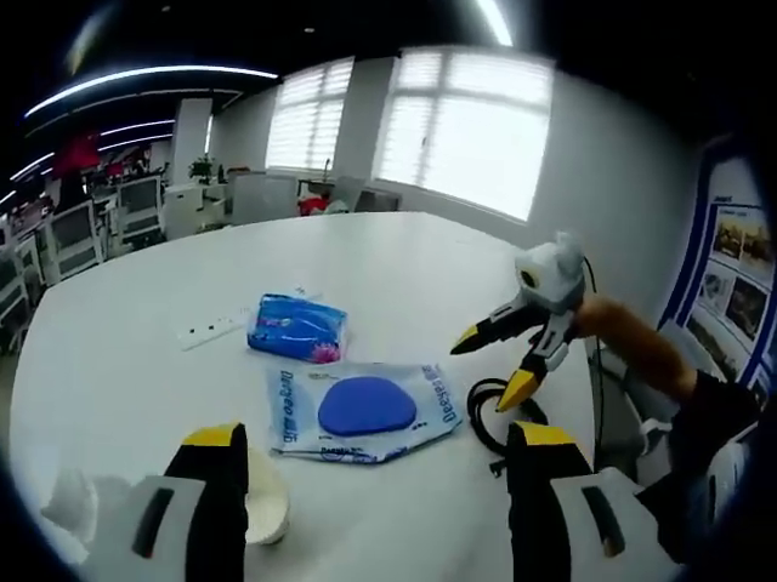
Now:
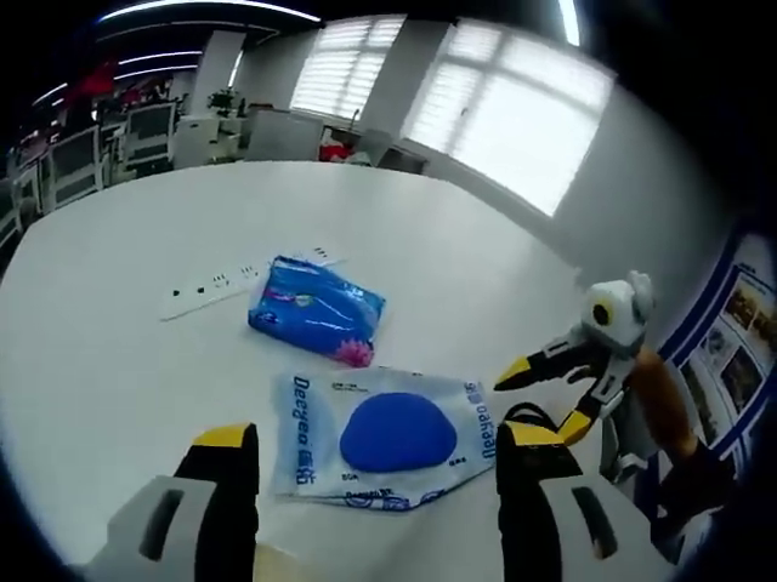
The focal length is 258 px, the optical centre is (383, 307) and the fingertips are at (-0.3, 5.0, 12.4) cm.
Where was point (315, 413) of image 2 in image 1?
[297, 395]
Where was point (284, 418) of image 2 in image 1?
[273, 396]
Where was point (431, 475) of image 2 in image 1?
[395, 437]
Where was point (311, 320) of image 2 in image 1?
[292, 337]
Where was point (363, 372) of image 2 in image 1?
[333, 365]
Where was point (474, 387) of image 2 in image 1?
[430, 368]
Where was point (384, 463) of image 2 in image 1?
[353, 427]
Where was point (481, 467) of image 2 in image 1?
[442, 430]
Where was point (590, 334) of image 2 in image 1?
[528, 297]
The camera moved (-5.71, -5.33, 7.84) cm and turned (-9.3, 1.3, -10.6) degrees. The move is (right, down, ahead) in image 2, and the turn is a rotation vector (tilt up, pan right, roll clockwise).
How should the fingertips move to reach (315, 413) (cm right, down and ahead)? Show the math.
Match in image 1: (297, 395)
Lens distortion: small
Without the rotation = (297, 395) rotated by (9.3, -1.3, 10.6) degrees = (283, 334)
Shift in y = 334 - 413 = -79 px
Pixels from centre = 334 - 307 = 27 px
Depth = (focal length * move down - pixels from centre * move ahead) / shift = (258 * (-5.33) - 27 * 7.84) / (-79) = (-1375.14 - 211.68) / (-79) = -1586.82 / (-79) = 20.1 cm
Right of the camera ≈ -5.7 cm
Down from the camera ≈ 9.1 cm
Offset = (right, down, depth) - fingertips = (-5.7, 9.1, 20.1) - (-0.3, 5.0, 12.4) = (-5.4, 4.1, 7.7) cm
If I closed now, would that point be between the fingertips? no
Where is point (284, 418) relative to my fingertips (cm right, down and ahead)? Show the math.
Match in image 1: (273, 396)
Lens distortion: large, but it has little effect on this depth
Without the rotation = (273, 396) rotated by (9.3, -1.3, 10.6) degrees = (260, 331)
Shift in y = 331 - 418 = -87 px
Pixels from centre = 331 - 307 = 24 px
Depth = (focal length * move down - pixels from centre * move ahead) / shift = (258 * (-5.33) - 24 * 7.84) / (-87) = (-1375.14 - 188.16) / (-87) = -1563.3 / (-87) = 18.0 cm
Right of the camera ≈ -7.8 cm
Down from the camera ≈ 8.9 cm
Offset = (right, down, depth) - fingertips = (-7.8, 8.9, 18.0) - (-0.3, 5.0, 12.4) = (-7.5, 3.9, 5.6) cm
If I closed now, would that point be between the fingertips? no
